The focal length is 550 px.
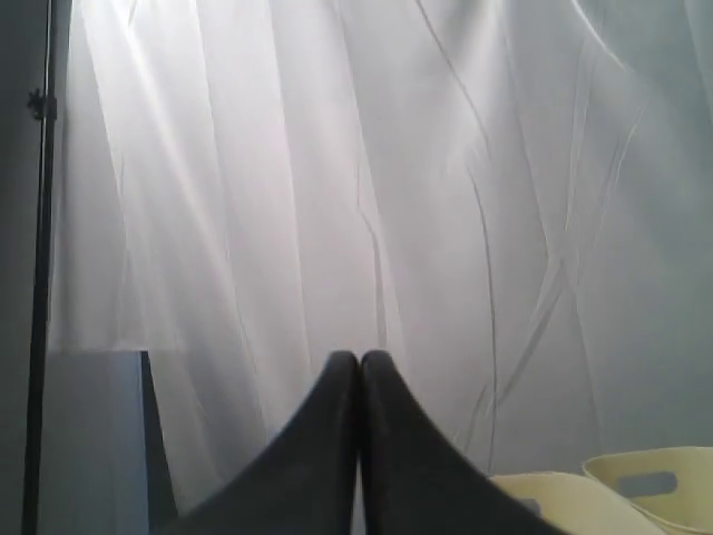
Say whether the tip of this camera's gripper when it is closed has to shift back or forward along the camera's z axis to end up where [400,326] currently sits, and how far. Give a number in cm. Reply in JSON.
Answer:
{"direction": "forward", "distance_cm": 71.0}

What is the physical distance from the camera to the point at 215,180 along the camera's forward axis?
34.17 inches

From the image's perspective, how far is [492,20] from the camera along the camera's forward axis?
0.858 meters

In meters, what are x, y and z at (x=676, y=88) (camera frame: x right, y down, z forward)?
(0.485, -0.233, 0.835)

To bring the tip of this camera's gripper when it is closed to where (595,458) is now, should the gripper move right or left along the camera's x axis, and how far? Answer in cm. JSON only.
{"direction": "right", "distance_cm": 28.8}

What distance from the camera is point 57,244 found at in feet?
3.018

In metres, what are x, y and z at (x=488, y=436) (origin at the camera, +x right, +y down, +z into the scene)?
(0.196, 0.283, 0.809)

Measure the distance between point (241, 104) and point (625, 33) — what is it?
0.604m

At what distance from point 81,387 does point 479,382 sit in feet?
2.151

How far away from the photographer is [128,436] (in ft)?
3.032

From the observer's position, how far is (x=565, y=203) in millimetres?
829

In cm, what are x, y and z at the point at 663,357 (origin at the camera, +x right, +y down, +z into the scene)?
(44.6, 16.5, 80.1)

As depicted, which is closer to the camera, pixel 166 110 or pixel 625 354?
pixel 625 354

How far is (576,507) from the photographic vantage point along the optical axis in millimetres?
597

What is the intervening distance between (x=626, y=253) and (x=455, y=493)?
0.846 meters

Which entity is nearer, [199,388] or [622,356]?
[622,356]

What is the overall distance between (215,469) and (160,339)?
0.728 feet

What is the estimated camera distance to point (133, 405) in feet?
3.022

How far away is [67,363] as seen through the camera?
0.935 meters

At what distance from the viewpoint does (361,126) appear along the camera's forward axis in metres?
0.859

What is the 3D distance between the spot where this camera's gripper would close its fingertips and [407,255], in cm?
72.2

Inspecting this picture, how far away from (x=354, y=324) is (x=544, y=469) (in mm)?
342

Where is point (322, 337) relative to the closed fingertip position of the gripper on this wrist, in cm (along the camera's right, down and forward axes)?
(-5.1, 11.2, 71.8)

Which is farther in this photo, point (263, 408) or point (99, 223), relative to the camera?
point (99, 223)

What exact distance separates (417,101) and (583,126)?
25.3 centimetres
